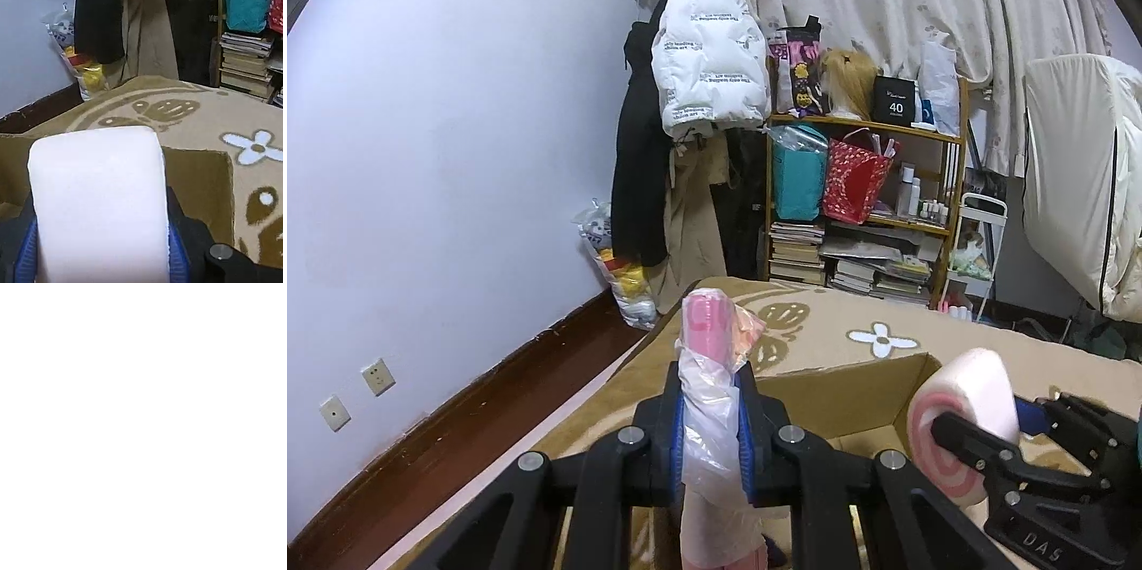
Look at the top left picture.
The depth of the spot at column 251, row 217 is 31 cm.
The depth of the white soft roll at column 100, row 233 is 9 cm.
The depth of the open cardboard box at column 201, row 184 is 25 cm.
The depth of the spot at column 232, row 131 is 44 cm.
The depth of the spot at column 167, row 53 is 112 cm.
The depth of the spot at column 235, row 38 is 101 cm.
